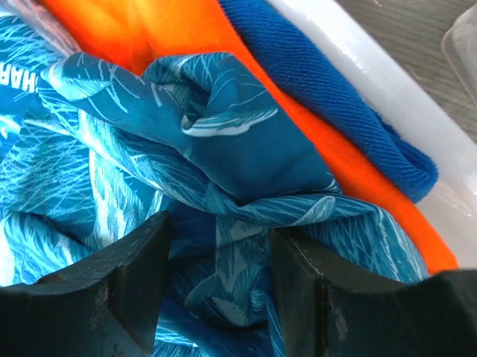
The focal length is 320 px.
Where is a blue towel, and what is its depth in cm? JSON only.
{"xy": [299, 70], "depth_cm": 11.6}
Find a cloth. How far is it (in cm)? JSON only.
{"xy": [174, 139], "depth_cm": 9.9}
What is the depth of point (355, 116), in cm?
11.2
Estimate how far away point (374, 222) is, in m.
0.104
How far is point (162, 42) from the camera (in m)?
0.131
